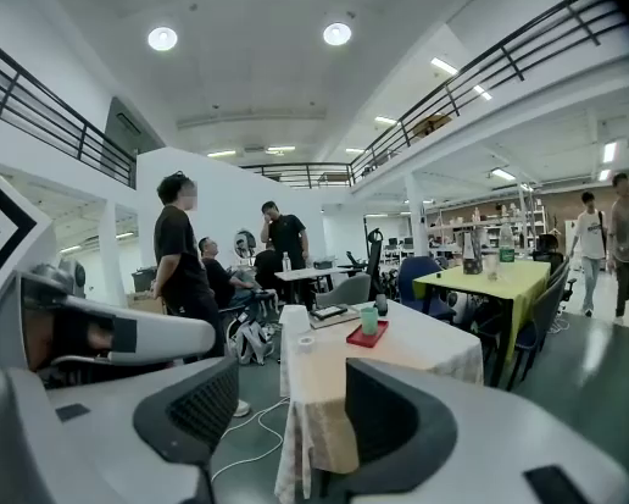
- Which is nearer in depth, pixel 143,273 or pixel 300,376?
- Going with pixel 300,376.
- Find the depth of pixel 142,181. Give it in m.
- The depth is 2.57 m.
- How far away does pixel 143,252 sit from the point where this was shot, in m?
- It's roughly 2.56 m from the lens.
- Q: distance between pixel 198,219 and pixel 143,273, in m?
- Close to 1.28 m.
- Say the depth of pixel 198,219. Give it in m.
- Somewhere near 2.74 m.
